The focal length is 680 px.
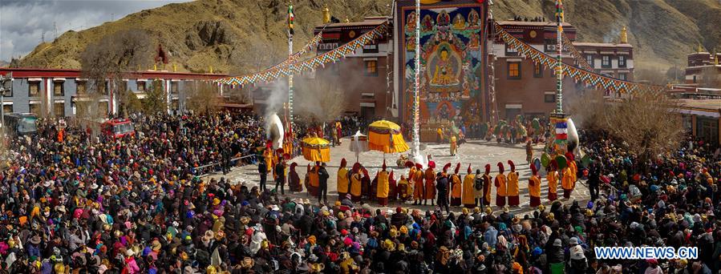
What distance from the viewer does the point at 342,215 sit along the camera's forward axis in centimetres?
1545

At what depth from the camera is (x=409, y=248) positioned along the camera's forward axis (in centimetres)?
1354

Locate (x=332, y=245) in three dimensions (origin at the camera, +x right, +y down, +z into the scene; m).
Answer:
(-0.56, 2.17, 13.46)

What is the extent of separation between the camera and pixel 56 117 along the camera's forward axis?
52.5 metres

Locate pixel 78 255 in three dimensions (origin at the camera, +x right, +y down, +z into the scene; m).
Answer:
(-5.52, 2.33, 13.20)

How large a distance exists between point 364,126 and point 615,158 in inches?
865

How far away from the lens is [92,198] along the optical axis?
20.1 meters

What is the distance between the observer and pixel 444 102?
41625mm

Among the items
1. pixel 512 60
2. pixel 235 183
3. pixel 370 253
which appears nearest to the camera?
pixel 370 253

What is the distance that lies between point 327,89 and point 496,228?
1381 inches

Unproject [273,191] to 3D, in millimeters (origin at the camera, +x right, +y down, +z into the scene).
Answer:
(-2457, 1558, 19156)

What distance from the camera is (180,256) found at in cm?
1351

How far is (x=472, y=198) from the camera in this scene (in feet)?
66.9

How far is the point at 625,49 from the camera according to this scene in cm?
6875

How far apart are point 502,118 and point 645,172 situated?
25.7 m

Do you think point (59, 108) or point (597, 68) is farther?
point (597, 68)

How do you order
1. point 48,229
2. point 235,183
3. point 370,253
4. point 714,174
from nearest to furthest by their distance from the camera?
point 370,253
point 48,229
point 714,174
point 235,183

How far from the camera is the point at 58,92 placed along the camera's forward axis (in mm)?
54562

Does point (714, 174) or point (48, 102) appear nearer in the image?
point (714, 174)

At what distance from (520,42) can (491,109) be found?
190 inches

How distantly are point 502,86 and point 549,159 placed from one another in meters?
23.9

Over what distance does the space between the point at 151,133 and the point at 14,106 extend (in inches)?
804

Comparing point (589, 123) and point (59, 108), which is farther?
point (59, 108)
